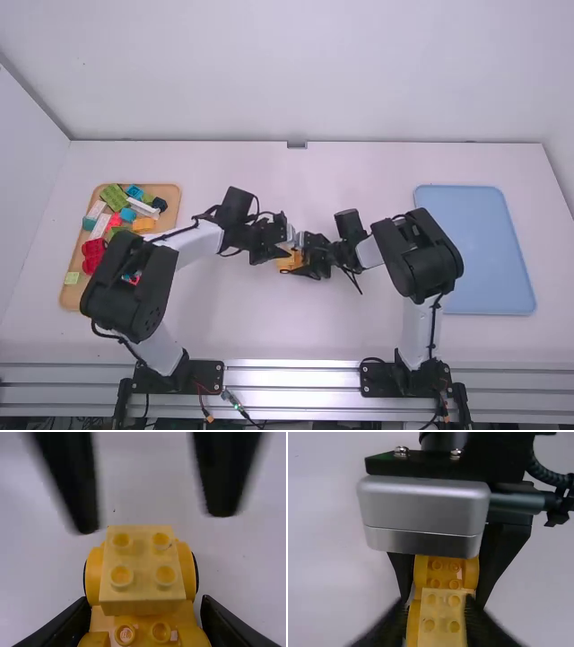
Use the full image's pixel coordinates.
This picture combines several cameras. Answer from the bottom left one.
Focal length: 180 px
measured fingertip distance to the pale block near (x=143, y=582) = 2.9 centimetres
